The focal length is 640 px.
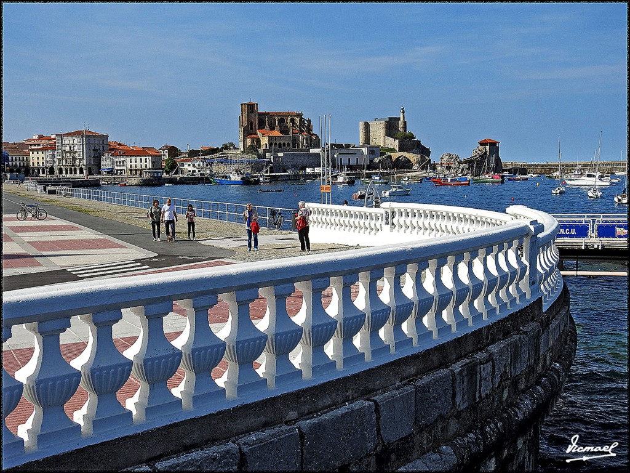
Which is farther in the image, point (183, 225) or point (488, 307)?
point (183, 225)

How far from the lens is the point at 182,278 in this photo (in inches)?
140

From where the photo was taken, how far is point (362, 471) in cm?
433

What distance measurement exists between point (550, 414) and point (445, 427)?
4281mm

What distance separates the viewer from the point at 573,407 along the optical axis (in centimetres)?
991

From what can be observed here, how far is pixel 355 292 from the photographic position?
27.2 ft

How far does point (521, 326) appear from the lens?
668cm

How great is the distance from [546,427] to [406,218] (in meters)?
7.80

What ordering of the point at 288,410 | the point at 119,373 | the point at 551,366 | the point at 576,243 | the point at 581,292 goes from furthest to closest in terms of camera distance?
the point at 576,243 → the point at 581,292 → the point at 551,366 → the point at 288,410 → the point at 119,373

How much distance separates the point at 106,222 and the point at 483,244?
82.6 ft

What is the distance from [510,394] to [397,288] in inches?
84.7

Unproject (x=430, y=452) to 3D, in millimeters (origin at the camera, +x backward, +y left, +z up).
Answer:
(-4867, -877, -1635)

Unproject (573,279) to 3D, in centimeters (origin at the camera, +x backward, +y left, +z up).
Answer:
(-2192, -881, -146)

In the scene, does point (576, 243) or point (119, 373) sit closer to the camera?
point (119, 373)

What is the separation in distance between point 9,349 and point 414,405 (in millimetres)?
3451

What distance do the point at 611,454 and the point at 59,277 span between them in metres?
9.84

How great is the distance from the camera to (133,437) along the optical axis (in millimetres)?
3400

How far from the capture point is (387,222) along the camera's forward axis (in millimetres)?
16828

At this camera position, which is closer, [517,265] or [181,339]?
[181,339]

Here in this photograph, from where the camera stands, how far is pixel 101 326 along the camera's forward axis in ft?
11.0

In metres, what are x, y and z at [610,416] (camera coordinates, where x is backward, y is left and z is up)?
(-9.80, -4.50, -2.73)

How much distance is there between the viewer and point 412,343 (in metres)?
4.95

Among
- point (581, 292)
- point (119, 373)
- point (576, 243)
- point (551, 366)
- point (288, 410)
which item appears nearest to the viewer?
point (119, 373)
